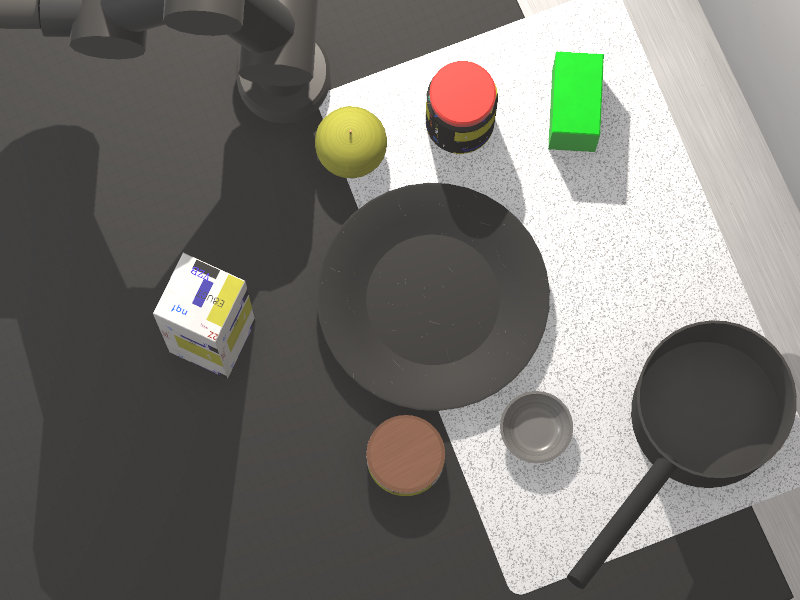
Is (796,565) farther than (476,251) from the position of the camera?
Yes

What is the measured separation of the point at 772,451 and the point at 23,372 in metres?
0.821

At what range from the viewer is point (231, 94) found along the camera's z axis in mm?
2916

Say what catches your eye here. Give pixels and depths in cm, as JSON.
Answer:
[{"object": "can", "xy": [405, 455], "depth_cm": 279.6}, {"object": "bowl", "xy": [536, 427], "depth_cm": 283.4}]

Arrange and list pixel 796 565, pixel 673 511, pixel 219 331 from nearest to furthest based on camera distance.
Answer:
pixel 219 331 < pixel 673 511 < pixel 796 565

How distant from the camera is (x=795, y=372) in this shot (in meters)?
3.483

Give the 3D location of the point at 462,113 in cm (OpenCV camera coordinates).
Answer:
(6.7, -20.1, 279.0)

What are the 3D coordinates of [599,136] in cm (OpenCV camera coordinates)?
(21.9, -17.9, 283.9)

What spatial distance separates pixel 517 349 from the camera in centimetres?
283.9

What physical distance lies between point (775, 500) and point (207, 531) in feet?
3.119

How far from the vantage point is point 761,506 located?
3.445 meters

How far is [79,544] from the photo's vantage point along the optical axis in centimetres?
280.9

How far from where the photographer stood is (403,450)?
2.797 m

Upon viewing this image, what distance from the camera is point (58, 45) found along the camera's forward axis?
2927mm

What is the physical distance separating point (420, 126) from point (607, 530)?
20.44 inches

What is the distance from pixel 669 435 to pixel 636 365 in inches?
3.38

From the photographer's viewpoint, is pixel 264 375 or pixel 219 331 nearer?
pixel 219 331

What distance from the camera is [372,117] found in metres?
2.848
